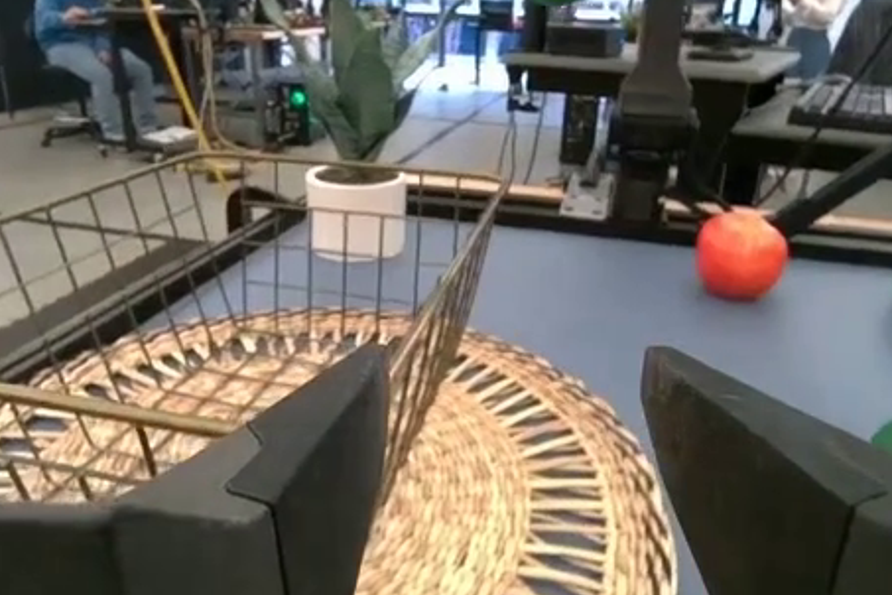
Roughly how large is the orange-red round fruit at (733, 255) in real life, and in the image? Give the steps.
Actual size: about 6.9 cm
Endpoints: (698, 255), (786, 255)
Size in the image = 786 - 698 = 88 px
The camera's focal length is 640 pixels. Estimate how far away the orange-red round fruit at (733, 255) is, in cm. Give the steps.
Depth = focal length * actual size / size in the image = 640 * 6.9 / 88 = 50.2 cm
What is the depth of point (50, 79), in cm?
477.7
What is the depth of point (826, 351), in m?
0.468
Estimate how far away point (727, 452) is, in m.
0.078
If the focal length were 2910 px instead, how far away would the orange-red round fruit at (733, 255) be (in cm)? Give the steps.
Depth = focal length * actual size / size in the image = 2910 * 6.9 / 88 = 228.2 cm
